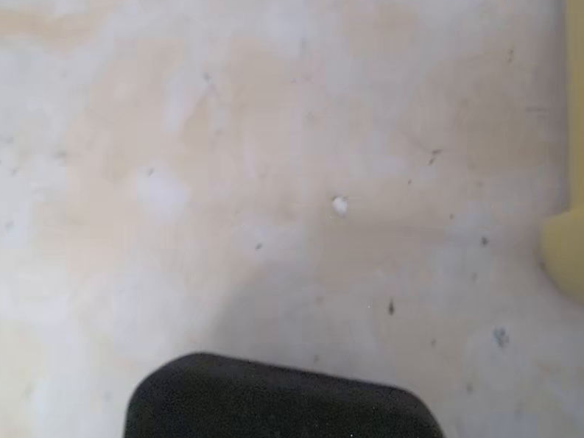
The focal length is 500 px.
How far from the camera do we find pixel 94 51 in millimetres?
137

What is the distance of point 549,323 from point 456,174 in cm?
3.6

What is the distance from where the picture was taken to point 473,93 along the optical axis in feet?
0.391

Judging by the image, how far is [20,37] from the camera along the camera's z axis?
0.142 metres

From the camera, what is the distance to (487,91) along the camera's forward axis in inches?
4.67

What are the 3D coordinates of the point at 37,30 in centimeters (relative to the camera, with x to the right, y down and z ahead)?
(-7.6, -5.2, 14.1)

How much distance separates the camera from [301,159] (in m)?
0.125

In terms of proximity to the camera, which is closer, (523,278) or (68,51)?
(523,278)

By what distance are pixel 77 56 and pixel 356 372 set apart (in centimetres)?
11.0

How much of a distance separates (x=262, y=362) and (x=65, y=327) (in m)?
0.058

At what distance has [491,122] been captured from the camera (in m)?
0.118

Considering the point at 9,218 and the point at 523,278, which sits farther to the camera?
the point at 9,218

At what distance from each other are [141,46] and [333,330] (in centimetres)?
8.8

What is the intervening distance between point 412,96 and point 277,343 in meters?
0.065

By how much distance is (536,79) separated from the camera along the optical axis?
117mm

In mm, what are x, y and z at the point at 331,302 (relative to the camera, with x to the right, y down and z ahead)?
(9, 18, 120)

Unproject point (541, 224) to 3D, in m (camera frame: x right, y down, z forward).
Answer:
(0.054, 0.001, 0.112)

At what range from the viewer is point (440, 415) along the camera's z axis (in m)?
0.113

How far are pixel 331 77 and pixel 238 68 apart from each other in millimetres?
25

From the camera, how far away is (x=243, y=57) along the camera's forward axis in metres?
0.130

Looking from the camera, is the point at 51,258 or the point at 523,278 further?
the point at 51,258
